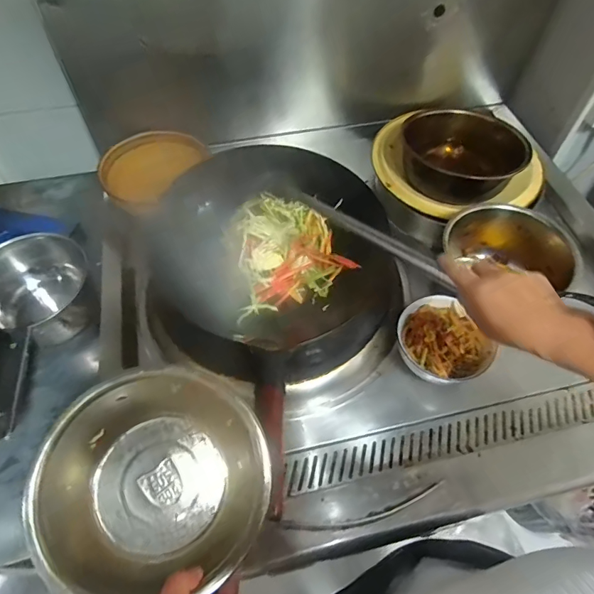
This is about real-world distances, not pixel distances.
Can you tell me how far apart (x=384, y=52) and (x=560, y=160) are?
1.474 ft

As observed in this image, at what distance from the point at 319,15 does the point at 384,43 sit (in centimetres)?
15.5

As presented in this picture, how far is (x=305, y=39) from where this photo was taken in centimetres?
97.4

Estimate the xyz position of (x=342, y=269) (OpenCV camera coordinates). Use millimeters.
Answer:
(73, -44, 688)

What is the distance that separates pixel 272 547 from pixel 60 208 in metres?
0.664

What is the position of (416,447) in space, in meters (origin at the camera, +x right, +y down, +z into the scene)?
(0.165, 0.208, 0.590)

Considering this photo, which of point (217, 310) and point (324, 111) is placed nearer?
point (217, 310)

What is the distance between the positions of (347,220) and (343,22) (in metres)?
0.650

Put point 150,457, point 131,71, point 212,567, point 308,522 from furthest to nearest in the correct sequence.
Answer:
point 131,71 → point 308,522 → point 150,457 → point 212,567

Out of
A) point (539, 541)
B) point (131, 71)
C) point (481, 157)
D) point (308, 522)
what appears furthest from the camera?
point (539, 541)

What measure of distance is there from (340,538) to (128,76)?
1065 millimetres

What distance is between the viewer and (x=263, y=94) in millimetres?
1065

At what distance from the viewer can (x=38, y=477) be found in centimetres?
34.9

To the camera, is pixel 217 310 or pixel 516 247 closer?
pixel 217 310

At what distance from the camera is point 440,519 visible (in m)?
0.513

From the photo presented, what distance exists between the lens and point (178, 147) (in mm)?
772

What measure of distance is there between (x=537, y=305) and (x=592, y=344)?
0.053 m

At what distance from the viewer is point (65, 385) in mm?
624

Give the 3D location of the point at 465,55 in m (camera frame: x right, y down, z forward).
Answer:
(0.408, -0.585, 1.030)

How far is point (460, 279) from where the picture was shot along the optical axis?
42.4cm

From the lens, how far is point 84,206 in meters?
0.800

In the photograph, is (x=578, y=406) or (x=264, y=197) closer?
(x=578, y=406)

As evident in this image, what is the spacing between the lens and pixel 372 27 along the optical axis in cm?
92.6
